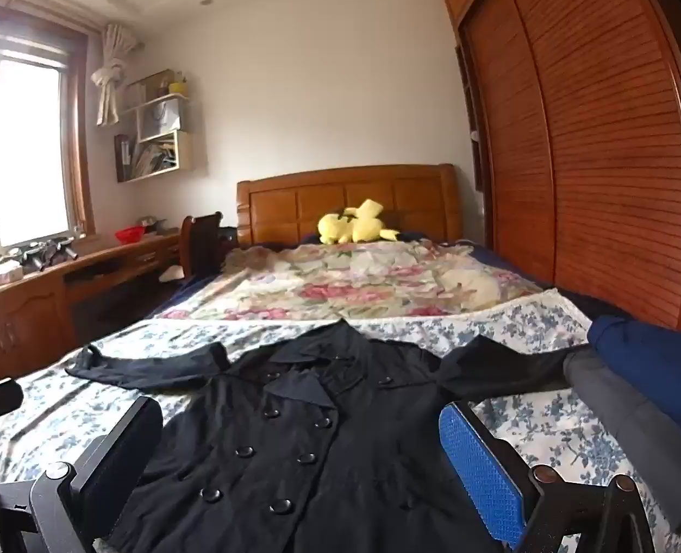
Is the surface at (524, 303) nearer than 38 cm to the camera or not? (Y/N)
N.
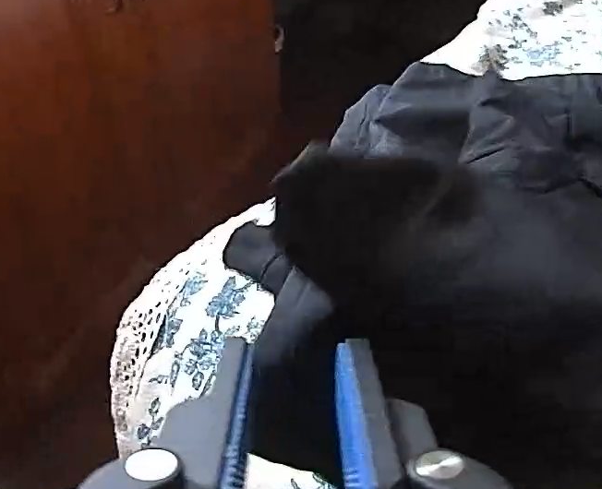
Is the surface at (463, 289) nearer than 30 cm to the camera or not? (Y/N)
Y.
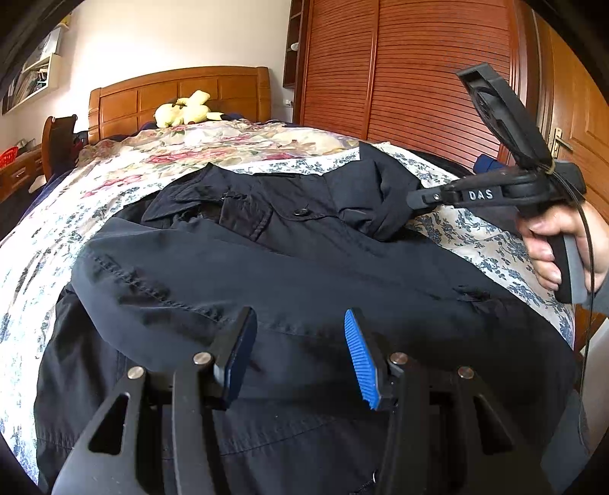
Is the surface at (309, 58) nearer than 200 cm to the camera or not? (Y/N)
Y.
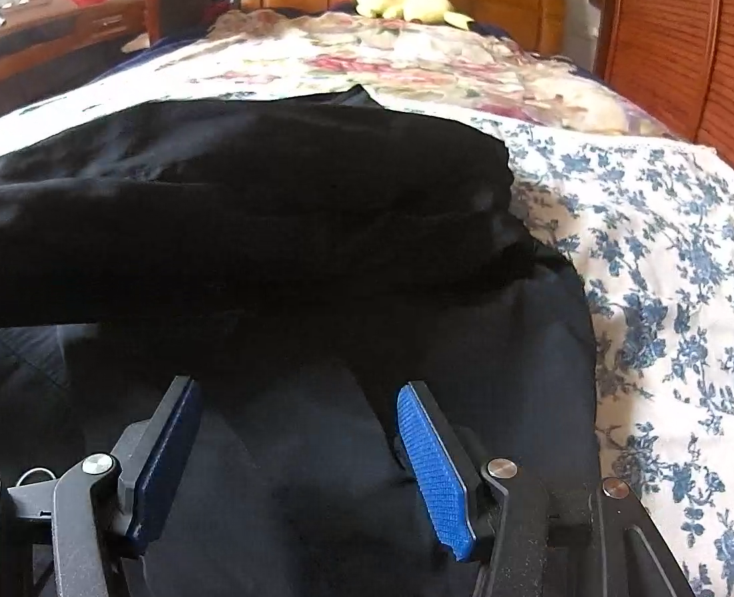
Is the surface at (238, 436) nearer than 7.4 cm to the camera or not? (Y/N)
N.
